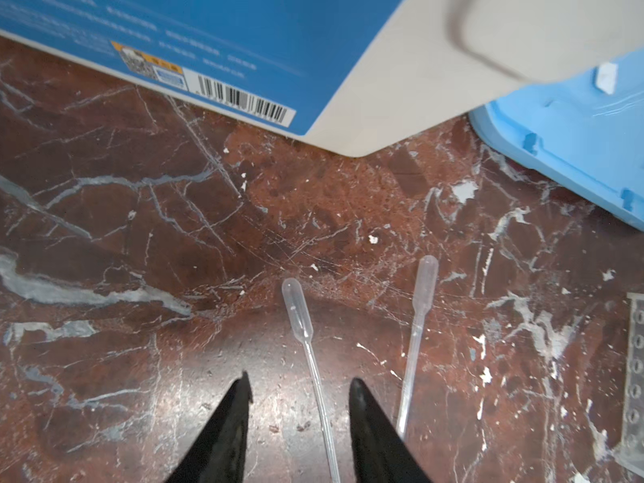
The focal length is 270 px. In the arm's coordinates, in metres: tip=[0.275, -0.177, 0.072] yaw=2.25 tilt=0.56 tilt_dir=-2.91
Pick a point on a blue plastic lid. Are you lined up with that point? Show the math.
Blue plastic lid: pixel (607, 143)
Spot straight below the gripper: (266, 339)
Offset right in the image ~ 0.274 m
Offset up in the image ~ 0.126 m
Image right, in the arm's axes = (cos(yaw), sin(yaw)) = (cos(2.25), sin(2.25)) = (-0.628, 0.778)
Image up, in the arm's axes = (-sin(yaw), cos(yaw)) = (-0.778, -0.628)
Move = offset right * image right + offset up * image up = 0.274 * (-0.628, 0.778) + 0.126 * (-0.778, -0.628) = (-0.270, 0.134) m
Target = tip + move = (0.275, -0.177) + (-0.270, 0.134) = (0.005, -0.043) m
Length of the move = sqrt((-0.270)**2 + 0.134**2) = 0.301 m
Lined up (within 0.02 m)? 0.301 >= 0.02, so no
